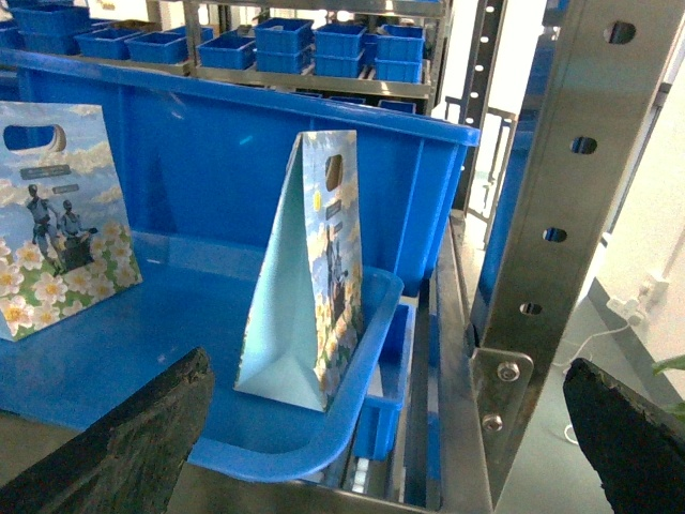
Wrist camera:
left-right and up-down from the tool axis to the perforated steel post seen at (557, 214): 9.9 cm to the right / 2.1 cm down
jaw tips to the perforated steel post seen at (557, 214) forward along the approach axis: 14.1 cm
